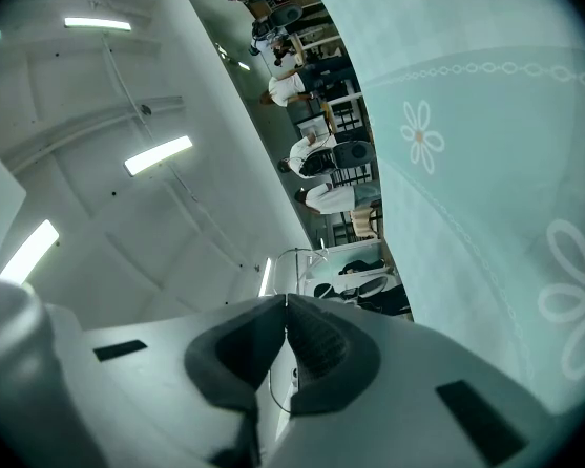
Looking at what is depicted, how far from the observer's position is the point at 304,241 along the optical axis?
4943mm

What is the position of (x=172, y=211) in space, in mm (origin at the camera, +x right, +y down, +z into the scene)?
(-2214, -382, 2488)

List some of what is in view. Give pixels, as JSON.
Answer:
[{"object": "glasses", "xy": [293, 259]}]

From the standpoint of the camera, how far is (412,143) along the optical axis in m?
0.258

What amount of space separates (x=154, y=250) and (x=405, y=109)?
316.1 centimetres

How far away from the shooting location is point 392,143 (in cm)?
36.0

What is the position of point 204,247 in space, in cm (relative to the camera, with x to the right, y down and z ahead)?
(-185.8, 30.3, 309.7)

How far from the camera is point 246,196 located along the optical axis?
157.66 inches

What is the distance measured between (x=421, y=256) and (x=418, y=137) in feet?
1.010

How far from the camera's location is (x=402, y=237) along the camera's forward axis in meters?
0.515

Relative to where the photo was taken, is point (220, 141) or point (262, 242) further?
point (262, 242)

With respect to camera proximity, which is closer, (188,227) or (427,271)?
(427,271)

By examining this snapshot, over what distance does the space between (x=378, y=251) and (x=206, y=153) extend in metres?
5.366

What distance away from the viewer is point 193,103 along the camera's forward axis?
95.67 inches

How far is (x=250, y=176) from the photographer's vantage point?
3.614 metres

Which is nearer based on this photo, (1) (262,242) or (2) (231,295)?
(2) (231,295)

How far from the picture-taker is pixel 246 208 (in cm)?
424.3

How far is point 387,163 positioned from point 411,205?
0.186 meters
